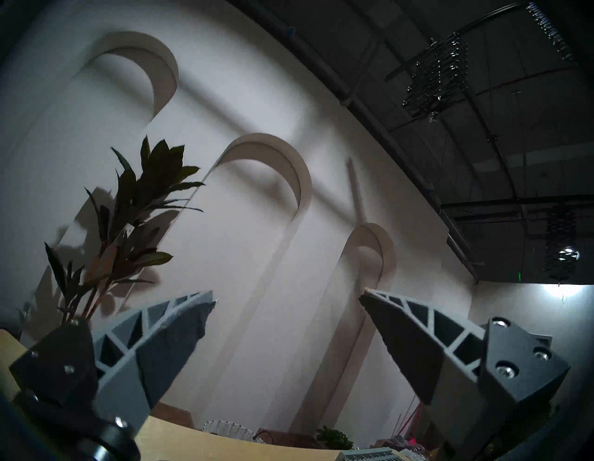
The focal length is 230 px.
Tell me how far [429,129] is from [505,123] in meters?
0.95

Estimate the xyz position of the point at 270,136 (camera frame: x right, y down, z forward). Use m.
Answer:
(-0.179, -0.734, 1.758)

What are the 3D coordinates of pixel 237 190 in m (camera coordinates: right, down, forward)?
(-0.449, -0.303, 1.778)

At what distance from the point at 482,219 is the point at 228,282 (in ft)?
13.76

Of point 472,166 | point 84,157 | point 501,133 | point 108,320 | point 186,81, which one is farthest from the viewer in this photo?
point 472,166

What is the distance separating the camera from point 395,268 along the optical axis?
94.62 inches

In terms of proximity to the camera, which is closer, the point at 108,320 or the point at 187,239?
the point at 108,320

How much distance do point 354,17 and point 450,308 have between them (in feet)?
13.92

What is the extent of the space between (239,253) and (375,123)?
1.90 m

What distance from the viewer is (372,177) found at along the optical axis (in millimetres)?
2307

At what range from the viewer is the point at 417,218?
2.66 m

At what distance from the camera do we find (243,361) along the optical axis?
150.6 centimetres

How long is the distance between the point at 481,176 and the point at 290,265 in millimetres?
3100

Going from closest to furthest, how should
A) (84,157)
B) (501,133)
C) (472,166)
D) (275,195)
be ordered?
1. (84,157)
2. (275,195)
3. (501,133)
4. (472,166)

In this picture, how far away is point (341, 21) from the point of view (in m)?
2.16

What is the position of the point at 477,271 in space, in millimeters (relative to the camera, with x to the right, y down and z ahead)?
(3559, 819, 3920)

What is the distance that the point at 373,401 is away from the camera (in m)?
2.10

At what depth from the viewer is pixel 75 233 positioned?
3.546ft

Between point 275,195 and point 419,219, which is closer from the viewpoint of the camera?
point 275,195

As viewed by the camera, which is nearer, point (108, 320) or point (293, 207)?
point (108, 320)

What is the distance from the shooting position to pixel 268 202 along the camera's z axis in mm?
1906

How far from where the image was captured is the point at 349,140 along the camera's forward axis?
7.127 ft

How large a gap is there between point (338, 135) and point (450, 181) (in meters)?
2.21
